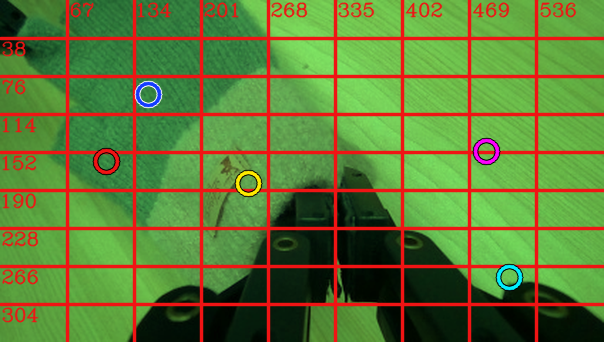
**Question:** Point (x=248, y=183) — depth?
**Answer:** About 97 millimeters.

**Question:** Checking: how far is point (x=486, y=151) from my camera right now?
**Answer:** About 174 millimeters.

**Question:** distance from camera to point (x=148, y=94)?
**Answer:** About 151 millimeters.

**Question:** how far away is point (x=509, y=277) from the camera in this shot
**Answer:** About 153 millimeters.

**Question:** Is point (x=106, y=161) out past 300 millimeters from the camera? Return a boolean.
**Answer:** False

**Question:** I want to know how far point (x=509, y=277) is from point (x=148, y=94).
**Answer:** About 200 millimeters.

